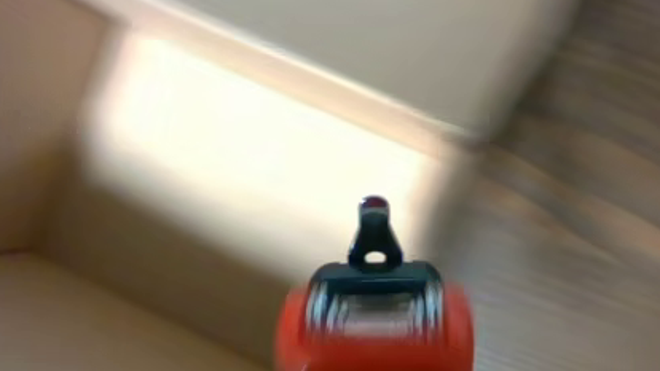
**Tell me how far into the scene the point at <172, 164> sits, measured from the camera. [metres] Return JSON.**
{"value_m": 0.272}

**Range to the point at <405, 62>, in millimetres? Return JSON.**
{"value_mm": 245}

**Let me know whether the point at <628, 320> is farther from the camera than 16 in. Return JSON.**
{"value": false}

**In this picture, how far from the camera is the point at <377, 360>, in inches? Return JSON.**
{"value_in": 2.5}

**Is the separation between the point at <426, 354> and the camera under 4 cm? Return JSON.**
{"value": false}

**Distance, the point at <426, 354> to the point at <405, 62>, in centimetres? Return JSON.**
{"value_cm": 20.0}

